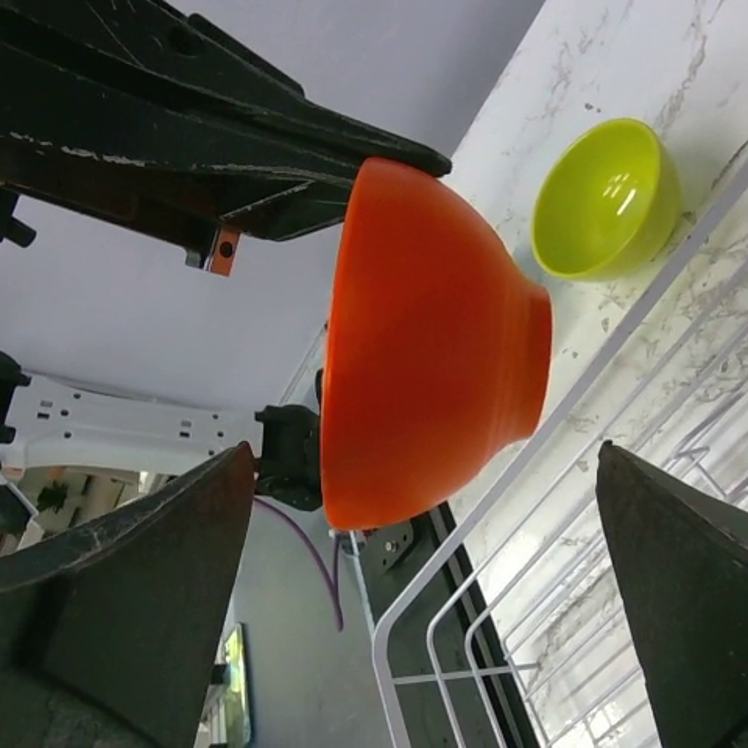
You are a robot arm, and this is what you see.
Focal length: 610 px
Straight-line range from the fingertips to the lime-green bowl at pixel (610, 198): 35.9 cm.
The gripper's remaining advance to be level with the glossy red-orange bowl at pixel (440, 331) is 2.1 cm.
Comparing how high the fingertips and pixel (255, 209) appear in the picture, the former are lower.
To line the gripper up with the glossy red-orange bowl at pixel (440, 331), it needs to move 0.4 cm to the right.
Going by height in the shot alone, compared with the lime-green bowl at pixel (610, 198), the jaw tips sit lower.
